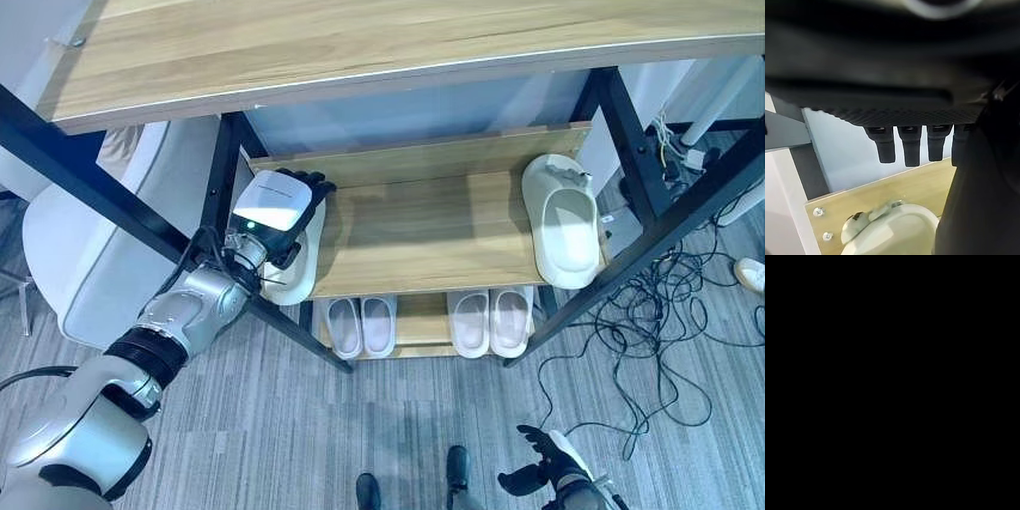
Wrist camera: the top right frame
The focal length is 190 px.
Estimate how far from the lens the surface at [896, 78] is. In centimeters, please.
5.6
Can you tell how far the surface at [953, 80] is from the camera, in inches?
2.1
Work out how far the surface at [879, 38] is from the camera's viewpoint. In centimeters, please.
4.9
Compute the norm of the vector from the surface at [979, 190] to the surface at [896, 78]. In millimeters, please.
44
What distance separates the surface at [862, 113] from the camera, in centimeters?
7.7
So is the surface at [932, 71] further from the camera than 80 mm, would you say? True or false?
False.
